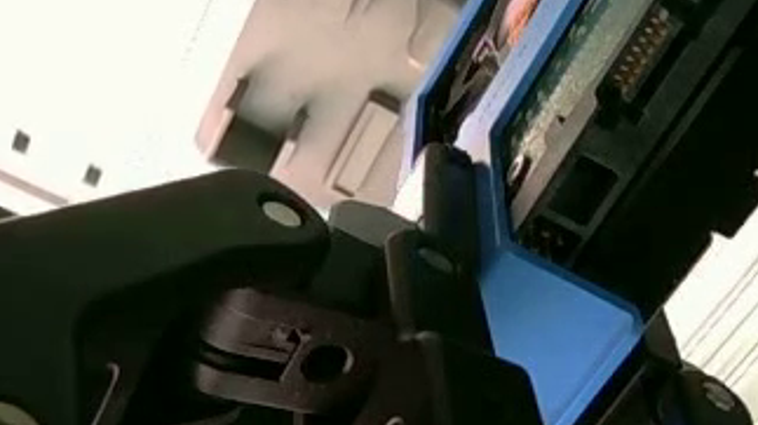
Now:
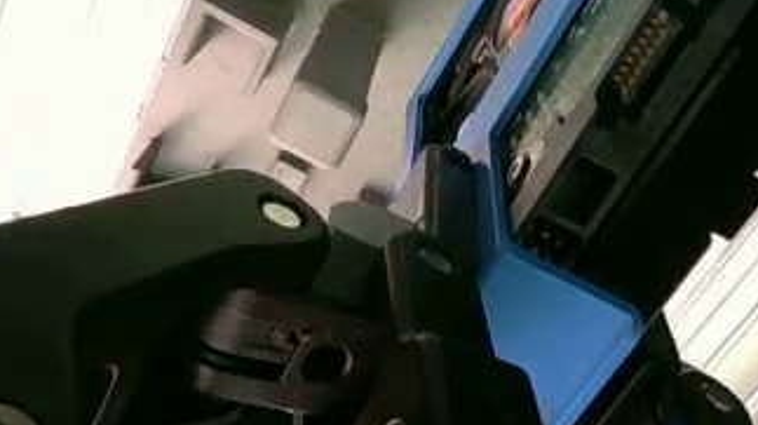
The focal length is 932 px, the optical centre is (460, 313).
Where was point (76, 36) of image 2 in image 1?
out of view
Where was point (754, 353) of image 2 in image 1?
out of view
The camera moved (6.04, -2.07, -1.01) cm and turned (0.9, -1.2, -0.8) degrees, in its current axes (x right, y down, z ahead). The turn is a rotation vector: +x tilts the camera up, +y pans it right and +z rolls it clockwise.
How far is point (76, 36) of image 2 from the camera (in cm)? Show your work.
Match in image 1: out of view, so can't triangulate
Depth ≈ 46.8 cm
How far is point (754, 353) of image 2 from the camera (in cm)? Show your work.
Match in image 1: out of view, so can't triangulate
Depth ≈ 56.8 cm
